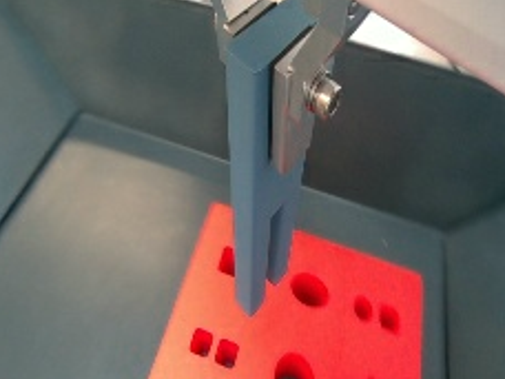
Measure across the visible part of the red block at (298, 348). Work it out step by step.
Actual size ~ 23.8 cm
Opposite edges: (160, 346), (419, 350)
Size in the image = sqrt((419 - 160)**2 + (350 - 346)**2) = 259 px
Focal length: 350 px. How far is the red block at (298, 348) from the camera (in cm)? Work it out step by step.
Depth = focal length * actual size / size in the image = 350 * 23.8 / 259 = 32.2 cm
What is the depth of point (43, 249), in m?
0.41
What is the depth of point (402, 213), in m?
0.44
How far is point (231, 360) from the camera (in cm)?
33.6
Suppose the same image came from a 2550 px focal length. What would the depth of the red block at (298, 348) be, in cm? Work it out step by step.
Depth = focal length * actual size / size in the image = 2550 * 23.8 / 259 = 234.3 cm
